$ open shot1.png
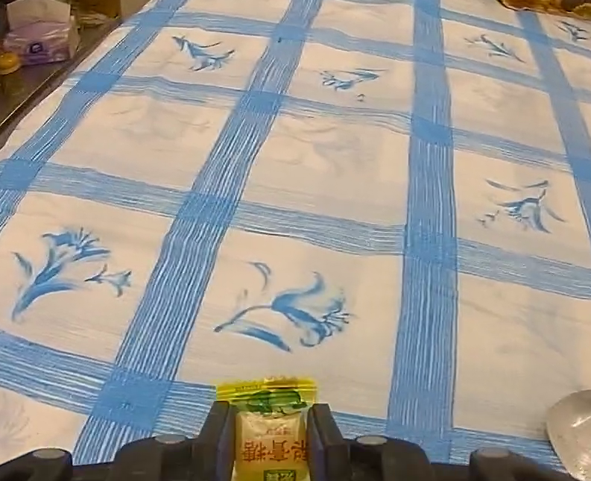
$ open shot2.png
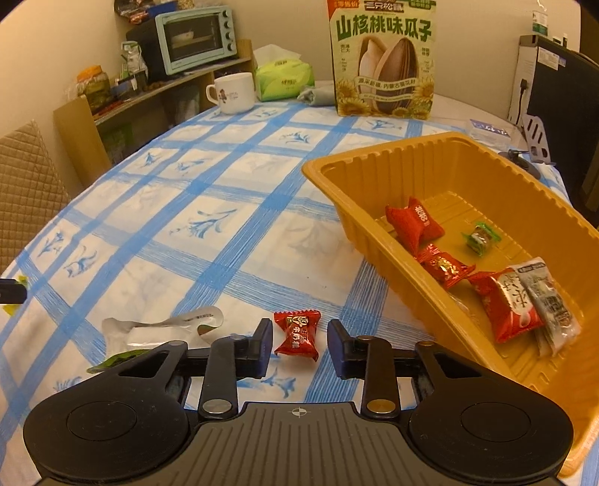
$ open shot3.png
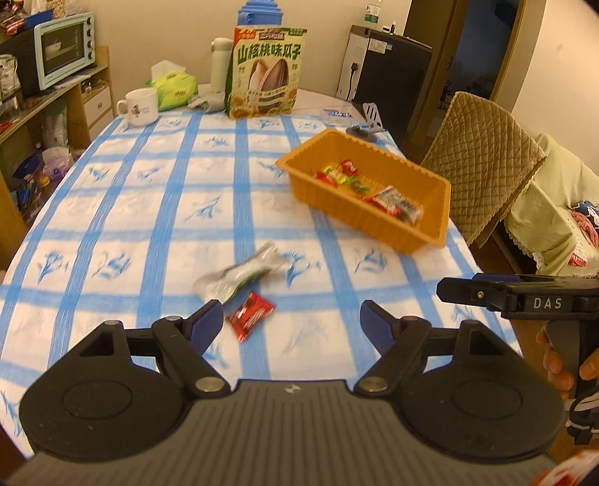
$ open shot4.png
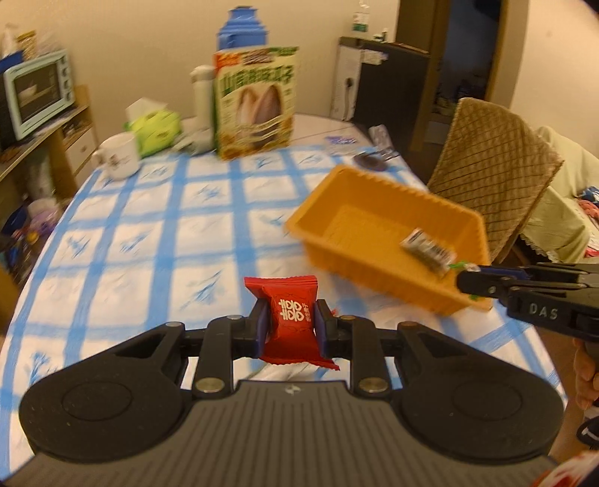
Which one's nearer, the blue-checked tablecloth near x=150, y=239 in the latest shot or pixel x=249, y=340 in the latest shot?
I'd say pixel x=249, y=340 in the latest shot.
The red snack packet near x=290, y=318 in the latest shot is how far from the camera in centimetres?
I'd estimate 13.6 cm.
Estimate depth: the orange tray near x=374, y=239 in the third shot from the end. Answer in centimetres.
Roughly 15.5 cm.
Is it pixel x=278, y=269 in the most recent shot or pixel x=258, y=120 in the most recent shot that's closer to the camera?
That's pixel x=278, y=269 in the most recent shot.
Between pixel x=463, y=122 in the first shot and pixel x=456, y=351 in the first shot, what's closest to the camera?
Pixel x=456, y=351 in the first shot is closer to the camera.
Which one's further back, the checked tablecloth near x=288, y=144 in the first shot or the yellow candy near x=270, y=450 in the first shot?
The checked tablecloth is further.
